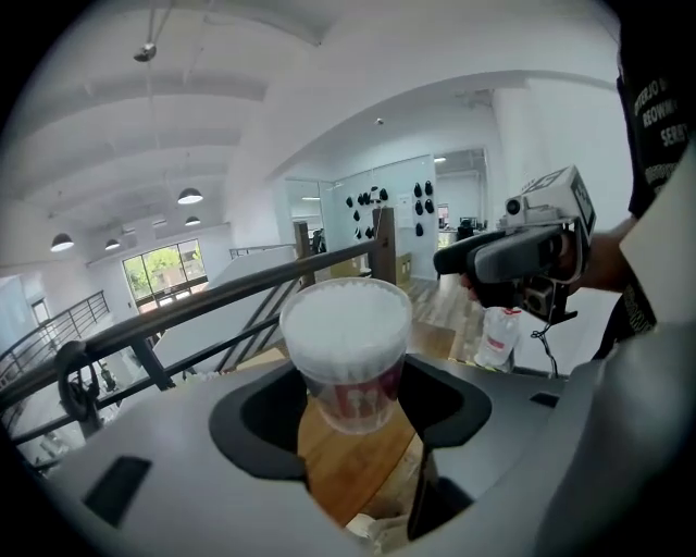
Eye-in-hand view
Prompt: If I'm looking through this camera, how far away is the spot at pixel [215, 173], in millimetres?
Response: Estimated at 3366 mm.

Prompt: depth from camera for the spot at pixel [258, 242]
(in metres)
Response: 3.753 m or so.

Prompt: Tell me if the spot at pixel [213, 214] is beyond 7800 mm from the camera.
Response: no

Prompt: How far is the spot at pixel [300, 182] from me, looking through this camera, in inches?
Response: The camera is 131.6 in from the spot at pixel [300, 182].

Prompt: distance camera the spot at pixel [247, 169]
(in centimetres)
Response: I'd estimate 267.1 cm.

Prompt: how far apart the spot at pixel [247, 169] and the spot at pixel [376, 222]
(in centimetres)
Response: That's roughly 316.8 cm.

